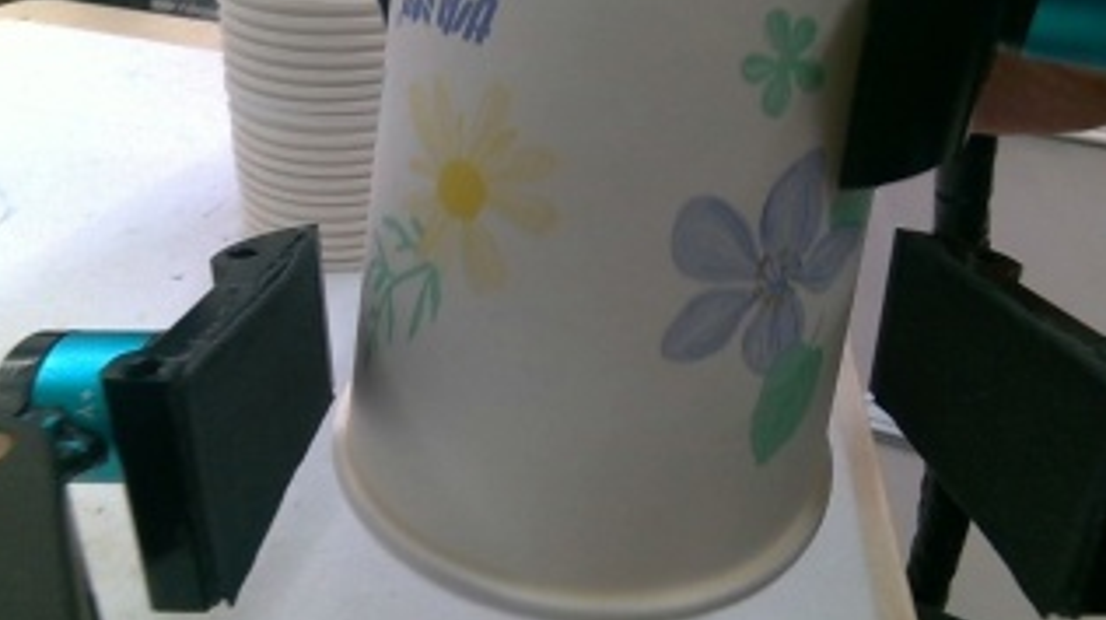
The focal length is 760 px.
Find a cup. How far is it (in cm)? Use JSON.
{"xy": [600, 197], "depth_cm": 6.3}
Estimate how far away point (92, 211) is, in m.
0.29
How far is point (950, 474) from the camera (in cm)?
8.9
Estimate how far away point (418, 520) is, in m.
0.08
